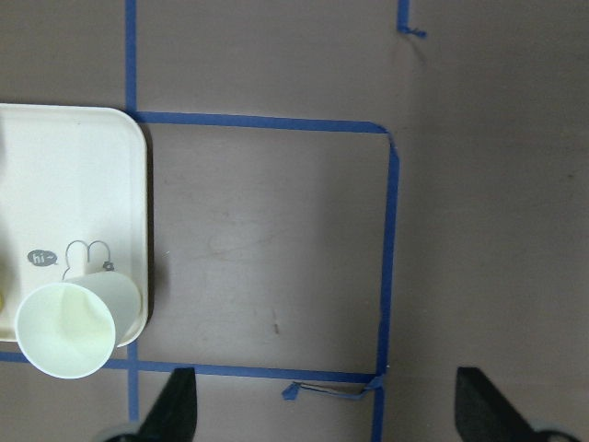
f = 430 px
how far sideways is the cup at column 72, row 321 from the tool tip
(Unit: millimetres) Around 220 mm to the left.
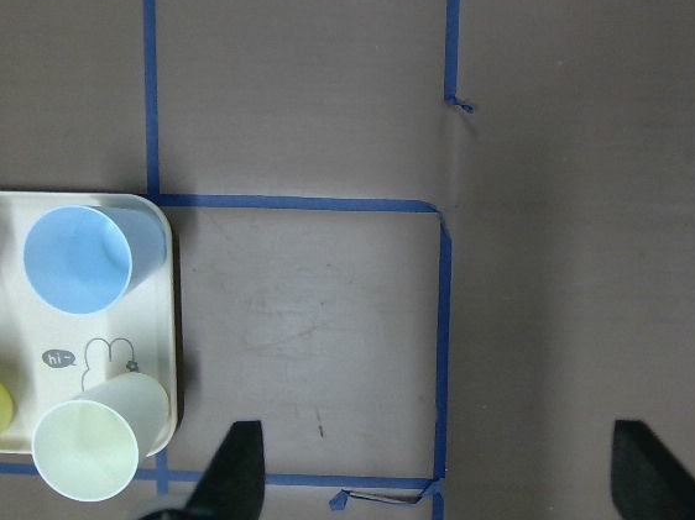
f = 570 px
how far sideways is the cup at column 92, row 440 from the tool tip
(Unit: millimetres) Around 266 mm to the left.
